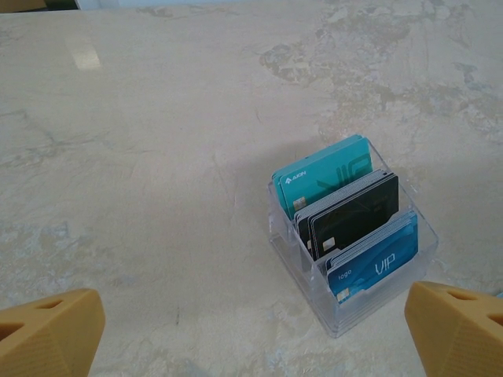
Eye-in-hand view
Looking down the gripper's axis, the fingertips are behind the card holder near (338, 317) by 88 mm.
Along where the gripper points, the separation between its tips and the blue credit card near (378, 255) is 117 mm.
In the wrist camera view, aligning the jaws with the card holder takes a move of 64 mm right and 110 mm down.
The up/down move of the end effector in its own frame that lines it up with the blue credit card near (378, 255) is 77 mm down.
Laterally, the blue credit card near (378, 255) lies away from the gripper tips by 97 mm right.
